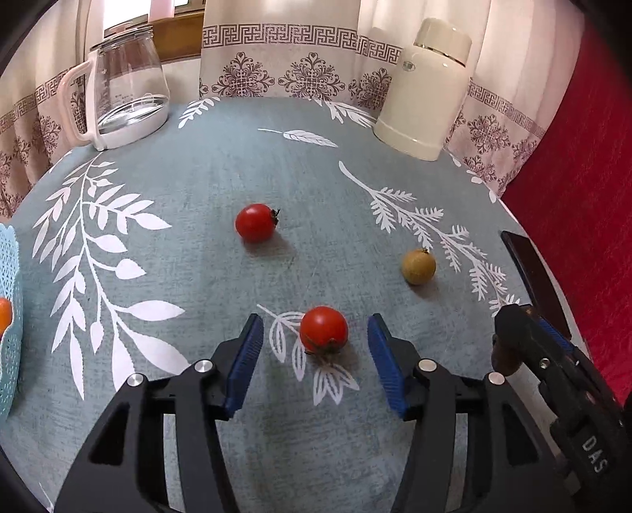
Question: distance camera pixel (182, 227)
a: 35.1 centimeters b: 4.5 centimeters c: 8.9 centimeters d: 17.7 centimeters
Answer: d: 17.7 centimeters

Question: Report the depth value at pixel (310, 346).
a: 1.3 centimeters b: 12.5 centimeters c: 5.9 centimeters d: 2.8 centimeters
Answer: b: 12.5 centimeters

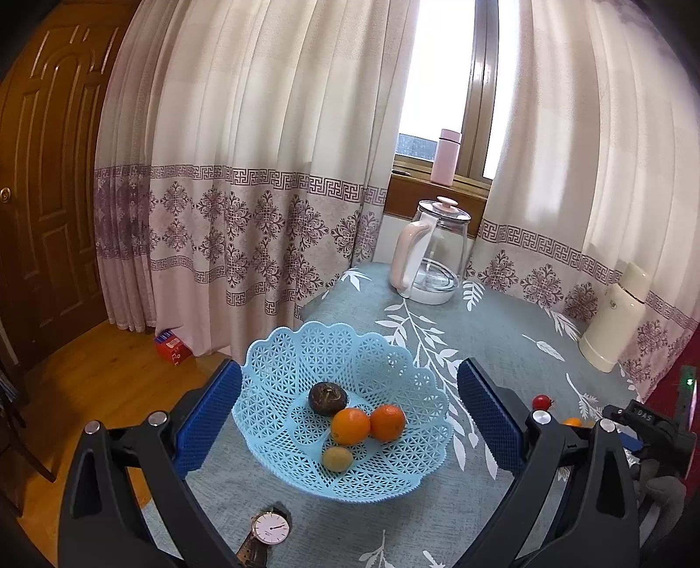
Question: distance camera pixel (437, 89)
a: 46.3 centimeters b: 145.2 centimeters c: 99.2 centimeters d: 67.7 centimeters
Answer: d: 67.7 centimeters

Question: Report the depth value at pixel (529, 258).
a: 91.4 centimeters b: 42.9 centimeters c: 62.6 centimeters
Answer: c: 62.6 centimeters

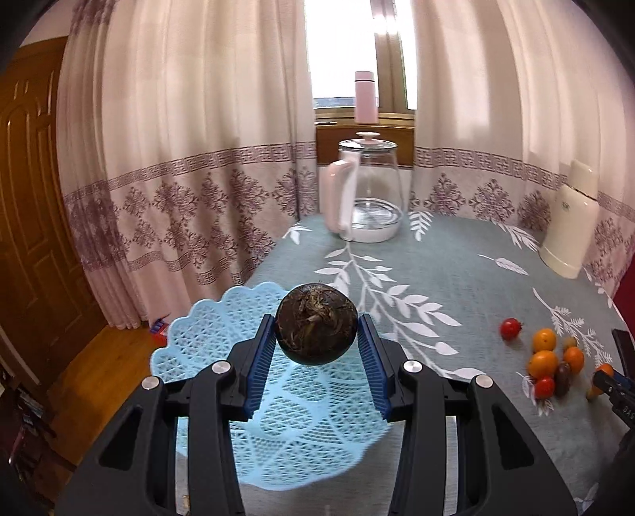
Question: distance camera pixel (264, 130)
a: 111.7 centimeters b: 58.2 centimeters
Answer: b: 58.2 centimeters

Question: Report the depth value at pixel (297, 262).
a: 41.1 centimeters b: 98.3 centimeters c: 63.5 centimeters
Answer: a: 41.1 centimeters

